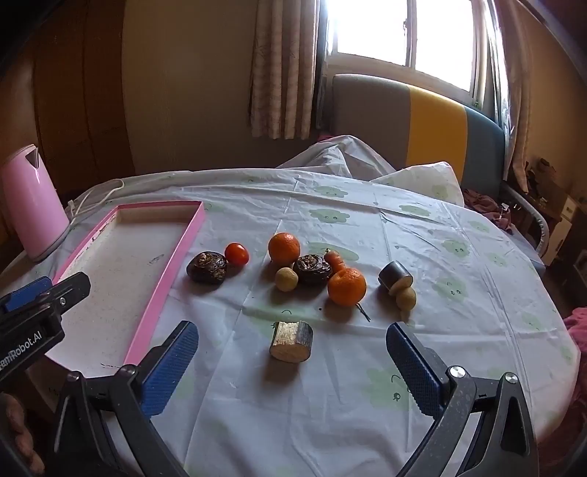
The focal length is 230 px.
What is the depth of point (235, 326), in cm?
20.4
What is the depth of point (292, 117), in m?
0.924
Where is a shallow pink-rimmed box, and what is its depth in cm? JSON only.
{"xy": [123, 255], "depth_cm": 26.3}
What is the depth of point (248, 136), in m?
1.178
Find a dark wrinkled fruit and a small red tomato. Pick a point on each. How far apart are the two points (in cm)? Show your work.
Dark wrinkled fruit: pixel (206, 267), depth ~ 23.4 cm
Small red tomato: pixel (237, 255), depth ~ 25.7 cm
Gap in the image plane ~ 3.2 cm
Depth gap = 25.7 - 23.4 = 2.3 cm
Distance = sqrt(gap in the image plane**2 + depth gap**2) = sqrt(3.2**2 + 2.3**2) = 3.9 cm
